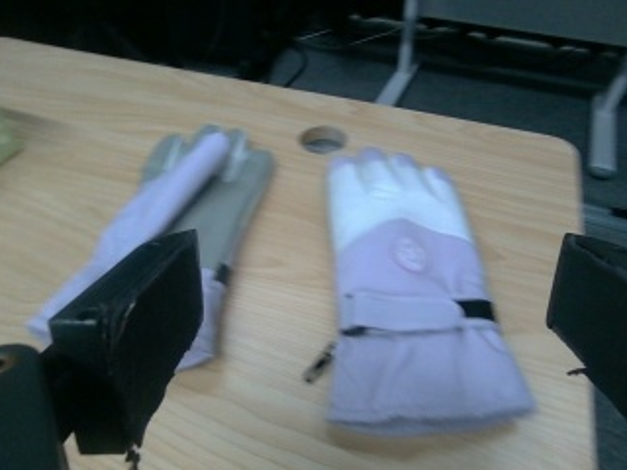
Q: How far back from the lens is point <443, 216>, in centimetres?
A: Somewhere near 32.0 centimetres.
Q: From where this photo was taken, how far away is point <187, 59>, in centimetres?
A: Approximately 175.7 centimetres.
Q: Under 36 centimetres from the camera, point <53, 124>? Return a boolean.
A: false
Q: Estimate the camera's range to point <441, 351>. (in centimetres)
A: I'd say 24.6 centimetres.
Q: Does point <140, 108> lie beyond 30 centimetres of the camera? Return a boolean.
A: true
